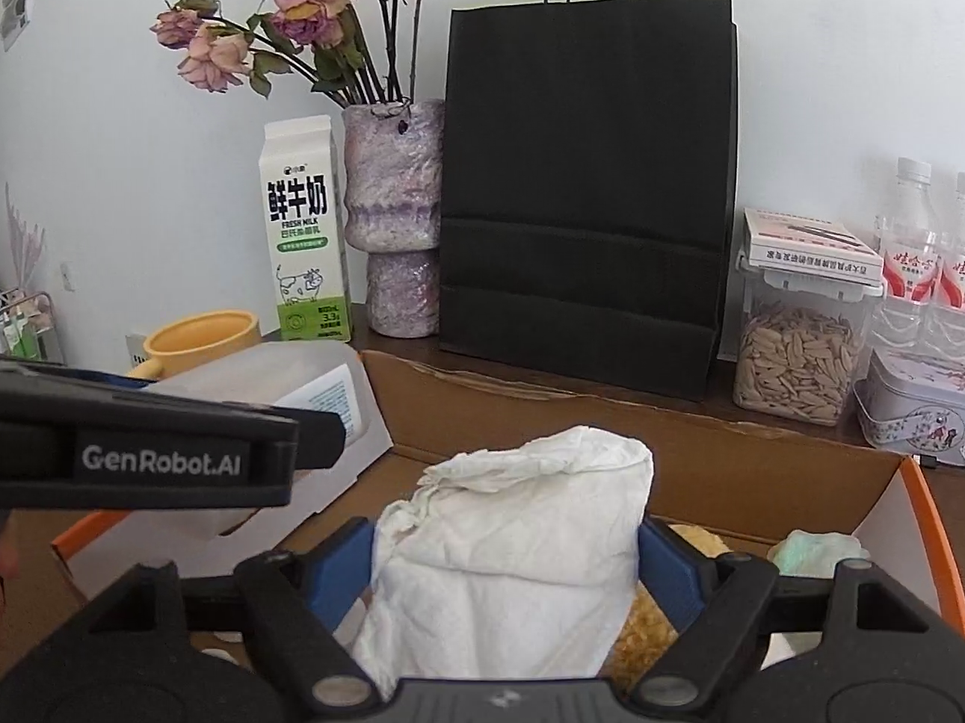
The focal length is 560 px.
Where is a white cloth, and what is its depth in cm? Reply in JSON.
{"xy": [504, 570], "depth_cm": 12.1}
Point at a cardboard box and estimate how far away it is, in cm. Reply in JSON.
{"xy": [753, 482], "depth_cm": 26.9}
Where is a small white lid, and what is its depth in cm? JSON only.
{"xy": [911, 169], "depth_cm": 35.5}
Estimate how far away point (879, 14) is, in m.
0.33
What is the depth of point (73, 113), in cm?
91.5
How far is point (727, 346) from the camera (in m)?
0.47
